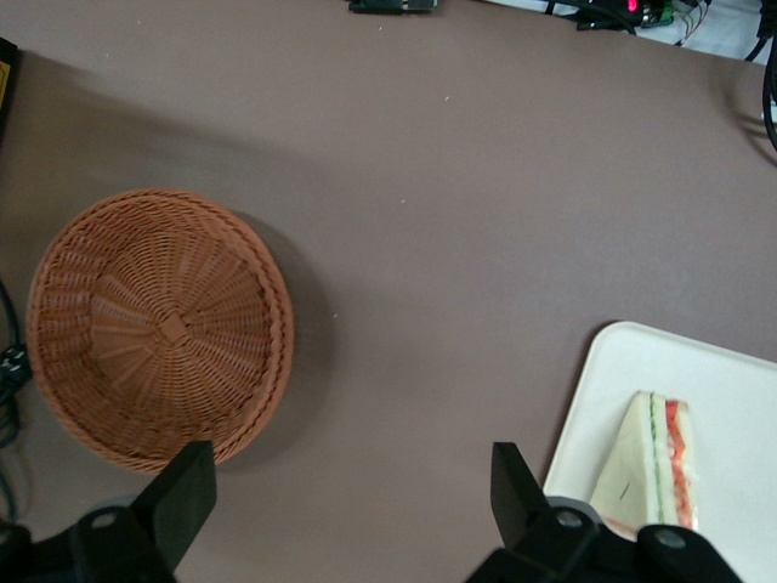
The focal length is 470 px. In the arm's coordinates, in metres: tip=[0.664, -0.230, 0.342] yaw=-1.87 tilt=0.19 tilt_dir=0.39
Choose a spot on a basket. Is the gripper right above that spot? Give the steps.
Basket: pixel (160, 327)
Going straight down, the gripper lands at: (418, 340)
Gap right in the image: about -0.281 m
Gap up in the image: about 0.017 m
Image right, in the arm's axes = (cos(yaw), sin(yaw)) = (cos(-1.87), sin(-1.87)) = (-0.295, -0.956)
Image up, in the arm's axes = (-sin(yaw), cos(yaw)) = (0.956, -0.295)
Move = gap right * image right + gap up * image up = -0.281 * (-0.295, -0.956) + 0.017 * (0.956, -0.295) = (0.099, 0.264) m
New position = tip + move = (0.664, -0.230) + (0.099, 0.264) = (0.763, 0.034) m
Length of the move = sqrt(0.099^2 + 0.264^2) = 0.282 m
Lined up (within 0.02 m)? 0.282 >= 0.02, so no
